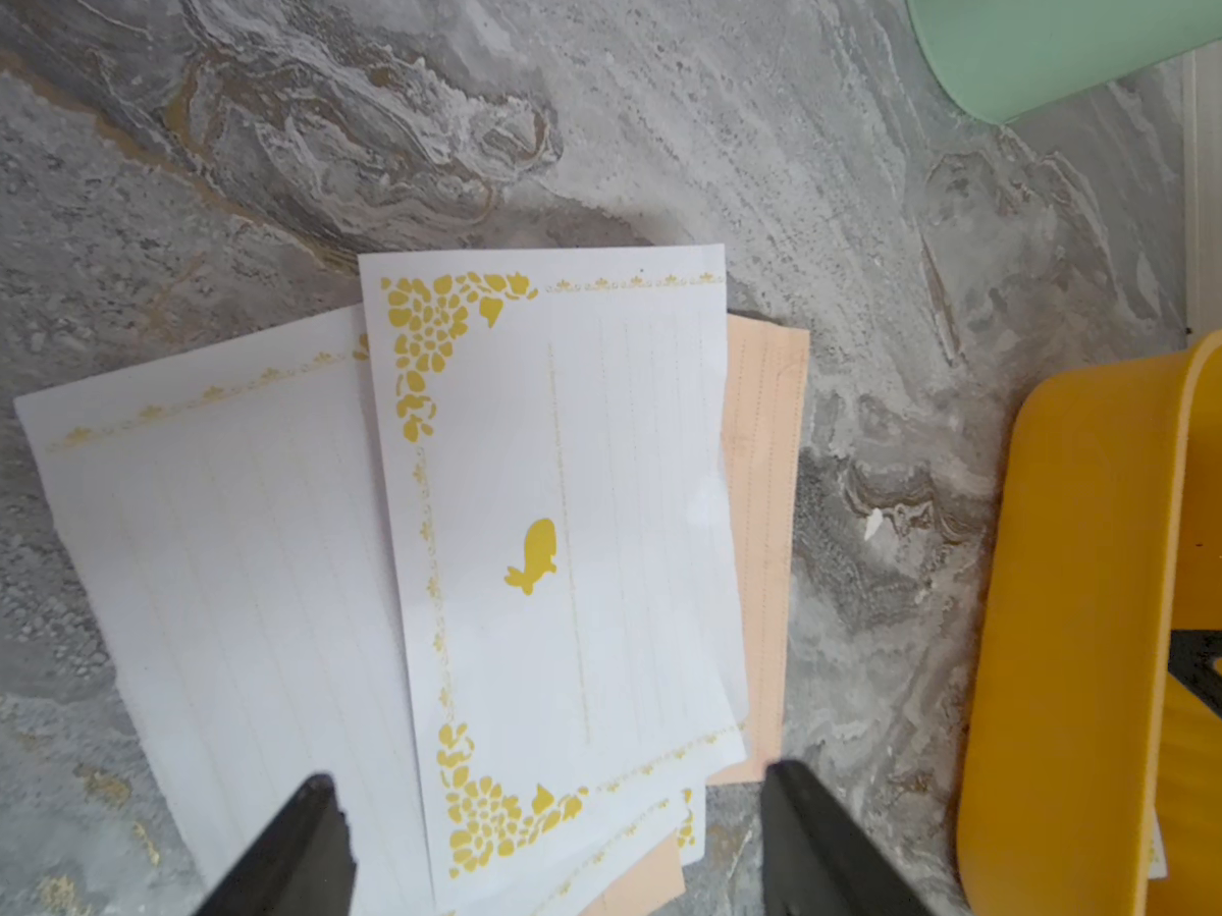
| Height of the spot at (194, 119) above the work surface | 0.000 m |
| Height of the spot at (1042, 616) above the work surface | 0.031 m |
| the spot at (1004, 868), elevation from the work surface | 0.029 m |
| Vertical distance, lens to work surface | 0.171 m |
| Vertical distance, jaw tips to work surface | 0.084 m |
